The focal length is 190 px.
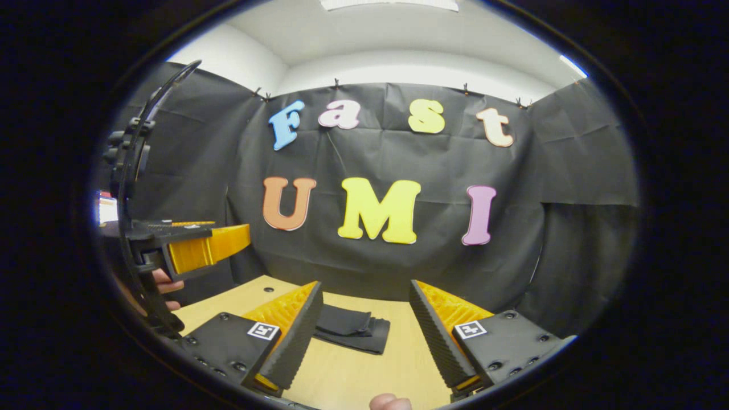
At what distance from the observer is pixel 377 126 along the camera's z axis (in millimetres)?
899

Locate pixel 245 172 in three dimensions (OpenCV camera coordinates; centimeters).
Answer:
(-70.9, -25.0, 89.8)

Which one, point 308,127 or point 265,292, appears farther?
point 308,127

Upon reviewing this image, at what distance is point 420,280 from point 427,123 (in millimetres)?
934

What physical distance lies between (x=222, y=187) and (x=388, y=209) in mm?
977

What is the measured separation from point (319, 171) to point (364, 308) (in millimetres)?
823

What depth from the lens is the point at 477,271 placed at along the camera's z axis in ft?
2.479

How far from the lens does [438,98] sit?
864mm

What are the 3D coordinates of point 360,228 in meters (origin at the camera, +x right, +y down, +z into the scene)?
(-0.025, 0.105, 0.875)

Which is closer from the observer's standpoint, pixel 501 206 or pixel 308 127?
pixel 501 206

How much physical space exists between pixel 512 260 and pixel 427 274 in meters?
0.506

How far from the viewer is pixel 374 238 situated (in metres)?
0.862

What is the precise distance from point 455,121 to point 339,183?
769 millimetres

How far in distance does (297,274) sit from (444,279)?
2.552 feet

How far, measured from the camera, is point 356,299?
0.858 meters

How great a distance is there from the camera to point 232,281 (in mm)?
837

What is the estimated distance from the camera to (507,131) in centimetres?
77.3

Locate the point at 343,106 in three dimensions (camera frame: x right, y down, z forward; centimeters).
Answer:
(-13.0, -69.9, 92.8)

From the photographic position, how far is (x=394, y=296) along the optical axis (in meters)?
0.831

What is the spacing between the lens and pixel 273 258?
933mm
